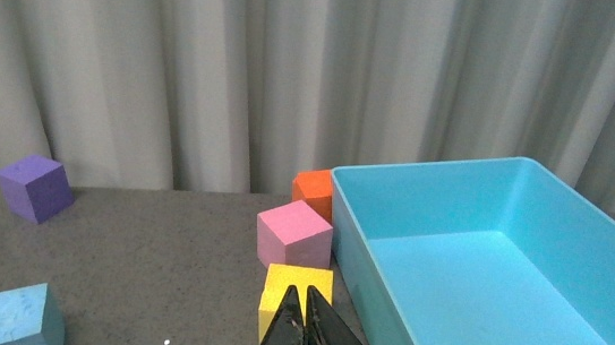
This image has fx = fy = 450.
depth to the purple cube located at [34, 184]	55.2 cm.
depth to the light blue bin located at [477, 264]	50.1 cm.
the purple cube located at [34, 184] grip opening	8.3 cm.
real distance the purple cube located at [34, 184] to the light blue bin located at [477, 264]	53.0 cm.
